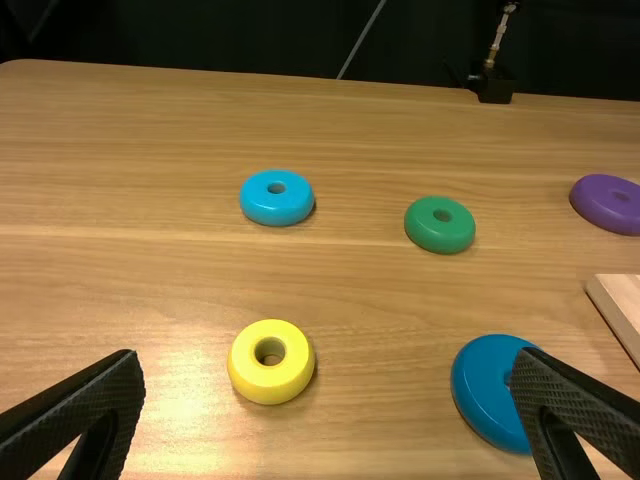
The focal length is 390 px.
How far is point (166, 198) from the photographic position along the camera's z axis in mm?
340

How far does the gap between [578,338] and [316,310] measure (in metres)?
0.18

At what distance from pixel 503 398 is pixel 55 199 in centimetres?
36.3

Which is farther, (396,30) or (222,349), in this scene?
(396,30)

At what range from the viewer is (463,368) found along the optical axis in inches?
8.63

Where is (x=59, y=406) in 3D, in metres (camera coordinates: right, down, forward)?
(-0.043, 0.027, 0.063)

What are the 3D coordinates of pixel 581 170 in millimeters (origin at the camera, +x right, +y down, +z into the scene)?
(290, -76, 435)

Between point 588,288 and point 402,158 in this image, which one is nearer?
point 588,288

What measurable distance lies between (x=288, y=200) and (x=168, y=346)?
5.67 inches

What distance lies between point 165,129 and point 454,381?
38.1cm

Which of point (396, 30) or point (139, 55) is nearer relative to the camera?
point (139, 55)

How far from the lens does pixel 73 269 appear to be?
27.2cm

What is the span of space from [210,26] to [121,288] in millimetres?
461

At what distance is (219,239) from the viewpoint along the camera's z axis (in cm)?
30.6

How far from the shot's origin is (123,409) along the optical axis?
0.07 metres

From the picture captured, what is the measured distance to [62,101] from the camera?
46.0cm

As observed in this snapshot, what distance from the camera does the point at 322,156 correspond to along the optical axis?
1.355ft

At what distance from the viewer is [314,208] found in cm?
34.5

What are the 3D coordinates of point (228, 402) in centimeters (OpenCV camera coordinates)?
(-5.2, 9.0, 21.2)

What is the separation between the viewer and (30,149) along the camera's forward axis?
1.248 ft

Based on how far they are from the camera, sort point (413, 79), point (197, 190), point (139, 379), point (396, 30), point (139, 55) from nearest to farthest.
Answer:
point (139, 379) → point (197, 190) → point (139, 55) → point (396, 30) → point (413, 79)

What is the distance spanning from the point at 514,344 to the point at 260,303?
0.16 metres

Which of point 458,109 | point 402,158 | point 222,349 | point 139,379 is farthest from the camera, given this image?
point 458,109
